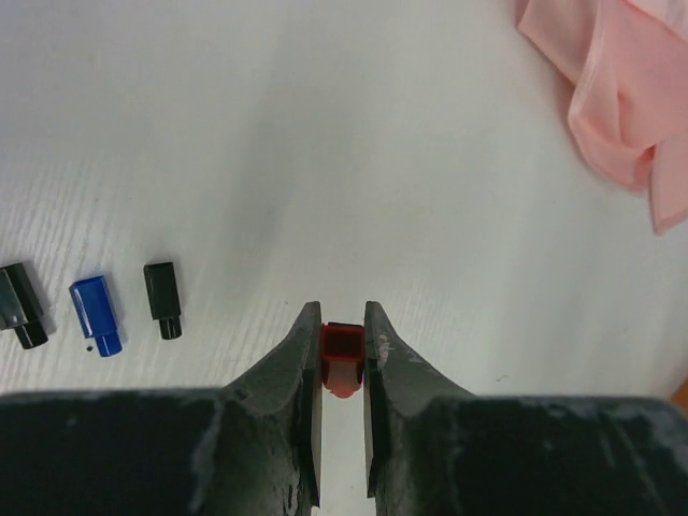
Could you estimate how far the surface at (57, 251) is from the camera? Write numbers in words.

Seventeen centimetres.

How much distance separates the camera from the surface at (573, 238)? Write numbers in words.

Twenty-nine centimetres.

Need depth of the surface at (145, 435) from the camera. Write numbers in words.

Three centimetres.

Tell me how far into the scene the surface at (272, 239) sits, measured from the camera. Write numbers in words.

Twenty centimetres.

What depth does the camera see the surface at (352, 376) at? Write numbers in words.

Thirteen centimetres.

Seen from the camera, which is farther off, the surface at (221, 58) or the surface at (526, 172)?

The surface at (526, 172).

